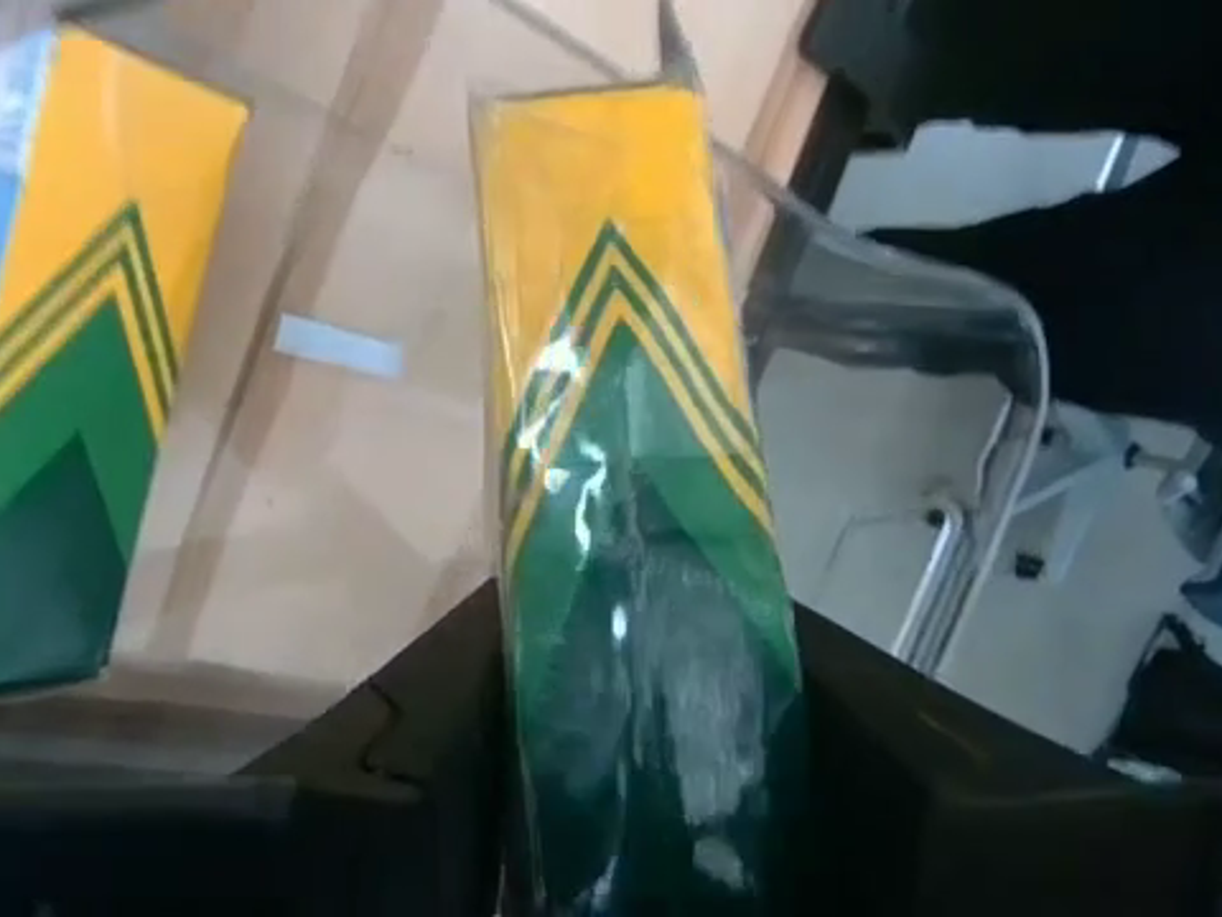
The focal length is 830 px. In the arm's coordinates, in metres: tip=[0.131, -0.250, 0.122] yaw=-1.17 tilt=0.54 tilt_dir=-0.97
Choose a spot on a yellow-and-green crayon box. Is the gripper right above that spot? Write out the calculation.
Yellow-and-green crayon box: at (625, 561)
Going straight down, the gripper lands at: (339, 433)
Gap right in the image ≈ -0.020 m, after correcting for the viewing angle (in raw pixels, the point is right of the landing spot)
Gap up in the image ≈ 0.019 m, after correcting for the viewing angle (in raw pixels, the point is below the landing spot)
Image right, in the arm's axes = (cos(yaw), sin(yaw)) = (cos(-1.17), sin(-1.17)) = (0.390, -0.921)
Image up, in the arm's axes = (-sin(yaw), cos(yaw)) = (0.921, 0.390)
Move = gap right × image right + gap up × image up = -0.020 × (0.390, -0.921) + 0.019 × (0.921, 0.390) = (0.010, 0.026) m
Goal = tip + move = (0.131, -0.250) + (0.010, 0.026) = (0.141, -0.224) m
Length of the move = √(0.010² + 0.026²) = 0.028 m
Lined up (within 0.02 m)? 0.028 ≥ 0.02, so no
